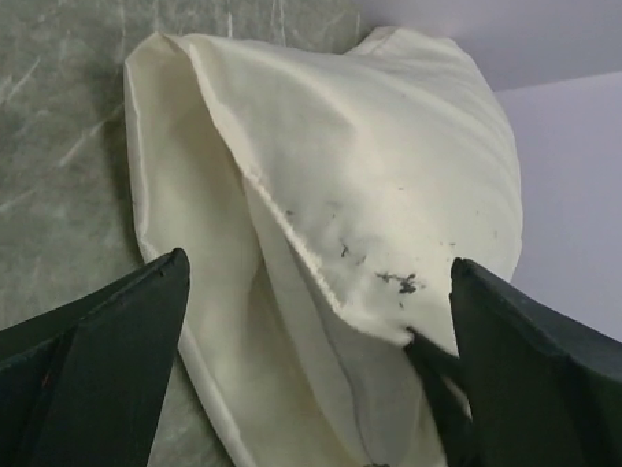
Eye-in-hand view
Along the camera's viewing axis, the surface at (330, 137) is 34 centimeters out.
From where the picture was taken, the surface at (22, 363) is about 8 centimeters away.
Comparing how far the surface at (567, 129) and the surface at (133, 417) are from the camera, the nearer is the surface at (133, 417).
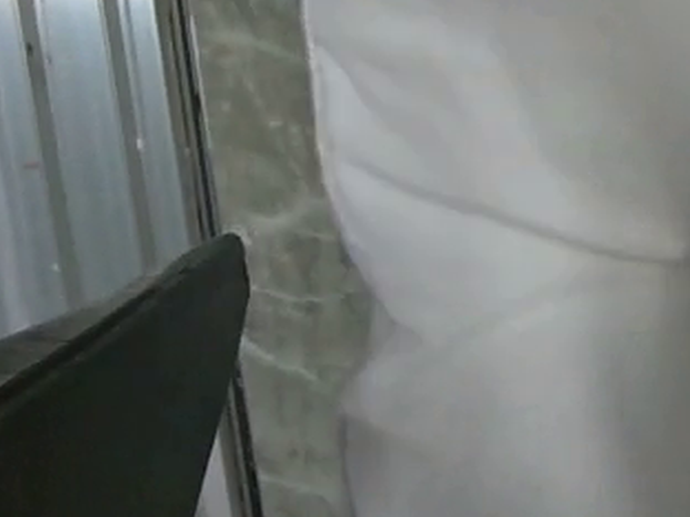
Along the camera's viewing axis, the surface at (326, 491) is 34 centimeters out.
From where the picture was taken, the surface at (237, 401) is about 34 centimeters away.
Comparing how far the surface at (220, 54) and the surface at (107, 319) are from the camera, the nearer is the surface at (107, 319).
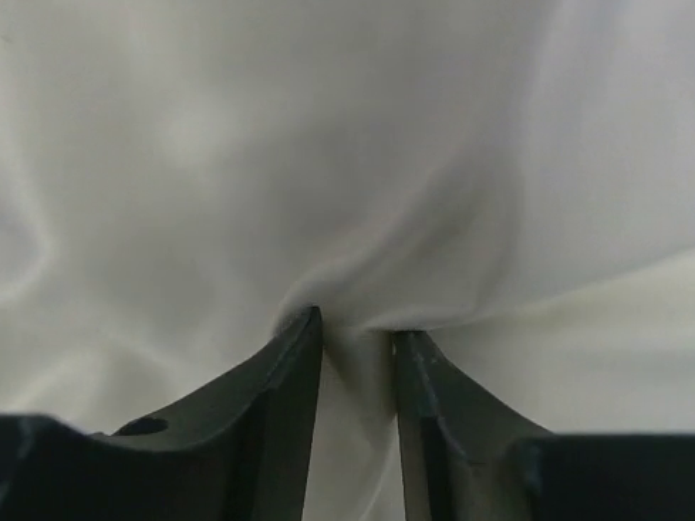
Along the camera's viewing axis, the surface at (186, 166) is 14 centimeters out.
From where the picture was taken, the surface at (408, 92) is about 13 centimeters away.
Comparing how far the surface at (458, 426) and the surface at (148, 83) are from the camera, the nearer is the surface at (458, 426).
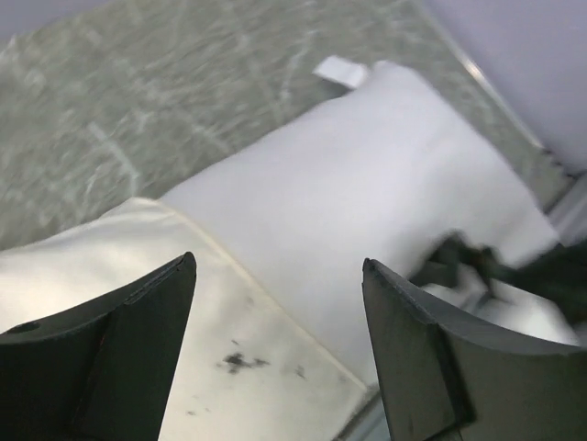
Along the camera's viewing axis, the surface at (146, 263) is 32 centimeters out.
From where the picture was taken, the surface at (234, 51) is about 58 centimeters away.
Comparing how far the surface at (72, 111) and the surface at (262, 14) are from the camera, the nearer is the surface at (72, 111).
